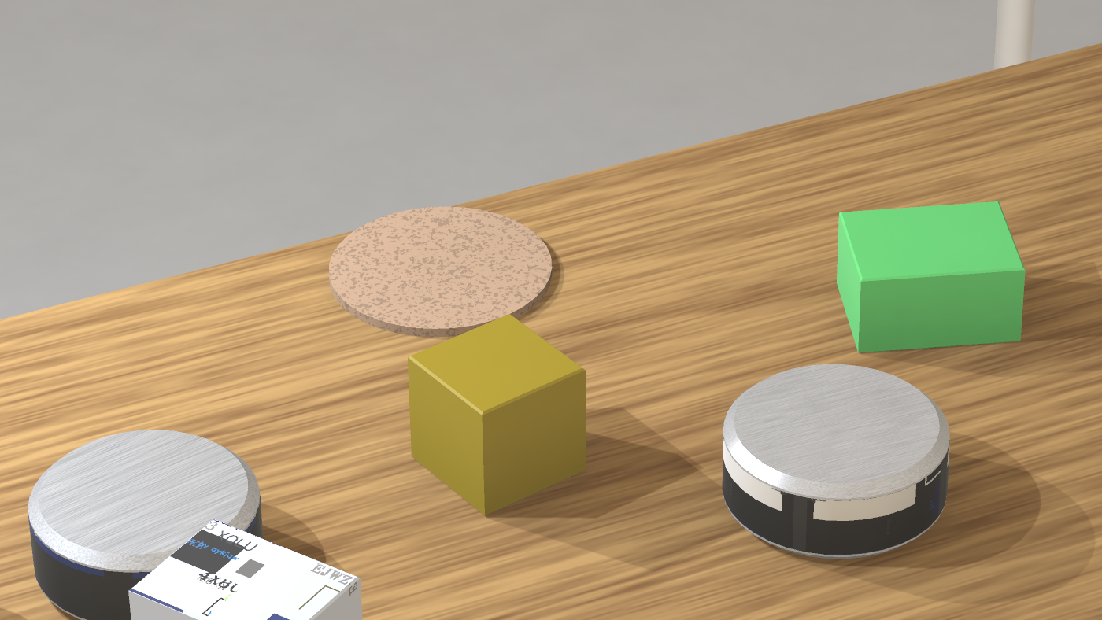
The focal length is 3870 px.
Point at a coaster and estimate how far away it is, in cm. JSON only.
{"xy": [439, 271], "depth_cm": 159.7}
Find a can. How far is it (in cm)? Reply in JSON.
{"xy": [835, 461], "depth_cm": 143.0}
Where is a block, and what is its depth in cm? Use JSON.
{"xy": [497, 414], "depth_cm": 144.1}
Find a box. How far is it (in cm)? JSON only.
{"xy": [930, 277], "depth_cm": 153.3}
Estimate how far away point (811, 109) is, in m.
3.240
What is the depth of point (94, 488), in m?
1.422
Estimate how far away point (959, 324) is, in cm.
154.7
